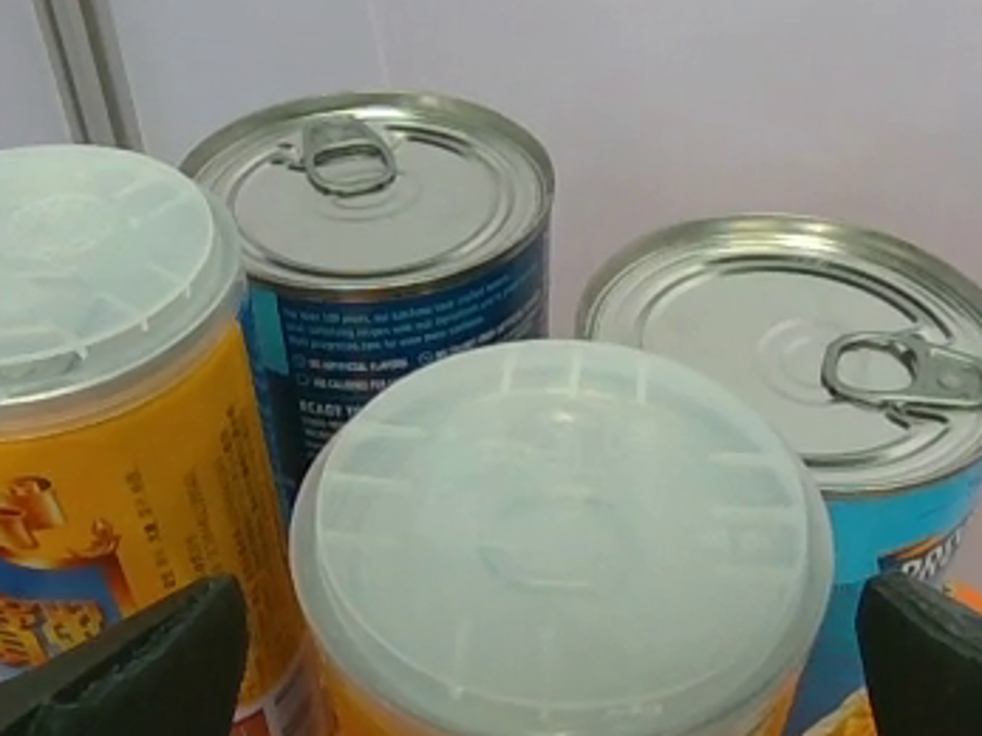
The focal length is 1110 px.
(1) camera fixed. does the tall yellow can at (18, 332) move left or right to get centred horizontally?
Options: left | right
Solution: right
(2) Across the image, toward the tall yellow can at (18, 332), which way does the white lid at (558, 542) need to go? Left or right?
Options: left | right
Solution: left
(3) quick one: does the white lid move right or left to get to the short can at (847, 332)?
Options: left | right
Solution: right
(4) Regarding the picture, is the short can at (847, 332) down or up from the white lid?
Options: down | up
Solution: up
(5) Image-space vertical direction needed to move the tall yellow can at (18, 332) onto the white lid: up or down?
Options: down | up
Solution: down
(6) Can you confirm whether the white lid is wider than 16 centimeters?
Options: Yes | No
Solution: No
